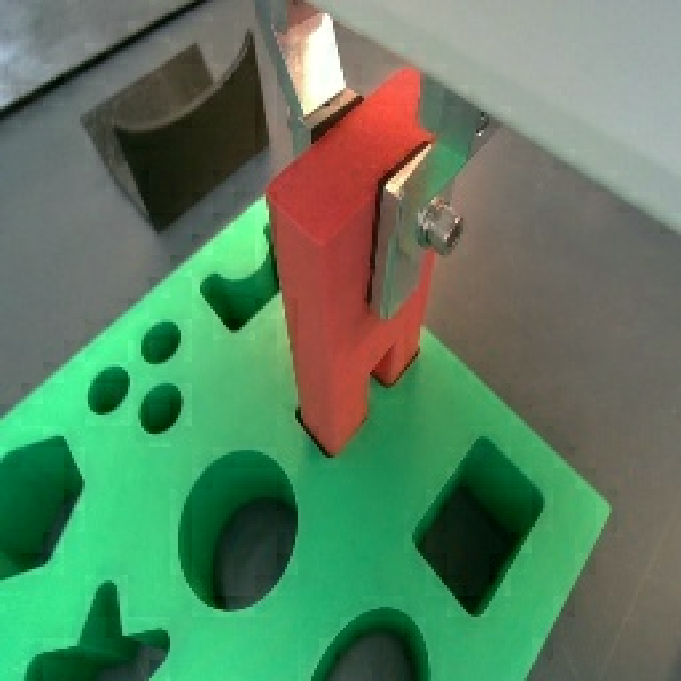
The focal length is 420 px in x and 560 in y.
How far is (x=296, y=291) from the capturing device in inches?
5.12

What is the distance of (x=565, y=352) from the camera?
26.2 centimetres

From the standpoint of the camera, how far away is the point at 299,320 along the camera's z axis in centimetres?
13.9

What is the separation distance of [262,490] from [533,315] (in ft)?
0.635

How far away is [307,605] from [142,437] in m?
0.099

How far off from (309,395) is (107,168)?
12.31 inches

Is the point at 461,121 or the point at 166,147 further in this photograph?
the point at 166,147

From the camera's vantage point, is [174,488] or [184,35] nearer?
[174,488]

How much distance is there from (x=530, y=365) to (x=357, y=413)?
137 mm

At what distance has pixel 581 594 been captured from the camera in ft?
0.665

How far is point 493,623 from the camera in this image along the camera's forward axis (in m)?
0.157

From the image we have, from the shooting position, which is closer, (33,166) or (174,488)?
(174,488)

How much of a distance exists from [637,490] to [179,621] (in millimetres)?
234

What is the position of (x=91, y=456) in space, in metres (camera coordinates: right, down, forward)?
(-0.115, 0.040, 0.197)

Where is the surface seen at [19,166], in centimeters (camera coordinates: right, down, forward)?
(-29.1, -12.4, 38.4)

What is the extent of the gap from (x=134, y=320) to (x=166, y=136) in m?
0.128

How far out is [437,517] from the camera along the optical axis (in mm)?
221

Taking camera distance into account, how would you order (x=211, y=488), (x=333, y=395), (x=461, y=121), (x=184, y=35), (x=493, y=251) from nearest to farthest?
(x=461, y=121) < (x=333, y=395) < (x=211, y=488) < (x=493, y=251) < (x=184, y=35)

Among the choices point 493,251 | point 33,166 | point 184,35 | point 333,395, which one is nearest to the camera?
point 333,395

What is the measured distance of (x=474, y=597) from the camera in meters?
0.204

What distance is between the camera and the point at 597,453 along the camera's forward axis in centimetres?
23.3

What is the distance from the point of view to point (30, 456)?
8.16 inches

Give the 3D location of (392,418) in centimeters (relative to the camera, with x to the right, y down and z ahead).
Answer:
(2.8, 2.7, 19.6)
